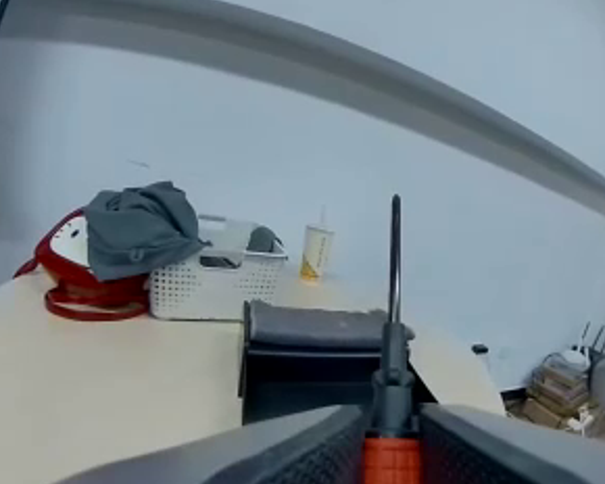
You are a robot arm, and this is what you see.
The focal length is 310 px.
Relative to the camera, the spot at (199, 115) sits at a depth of 981 mm.
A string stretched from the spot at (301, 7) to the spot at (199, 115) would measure 451 mm.
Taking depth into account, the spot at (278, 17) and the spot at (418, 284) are 1065 mm apart.
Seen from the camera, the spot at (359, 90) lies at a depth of 1029 mm.
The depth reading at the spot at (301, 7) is 823 mm.
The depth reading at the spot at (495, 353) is 1363 mm.
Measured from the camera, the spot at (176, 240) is 508 mm away.
